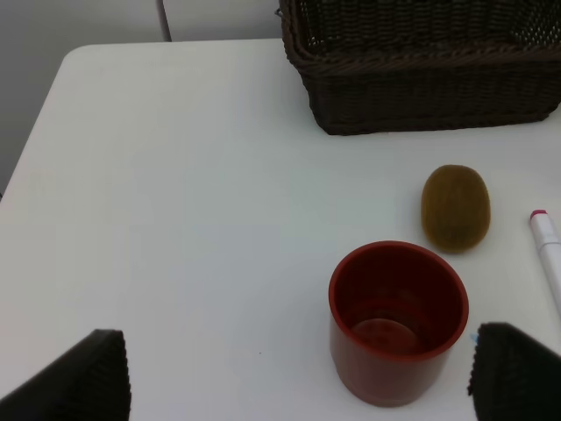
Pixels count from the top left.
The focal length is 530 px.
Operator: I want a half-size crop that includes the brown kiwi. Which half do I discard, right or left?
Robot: Left
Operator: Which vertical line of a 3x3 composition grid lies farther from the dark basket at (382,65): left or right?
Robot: Left
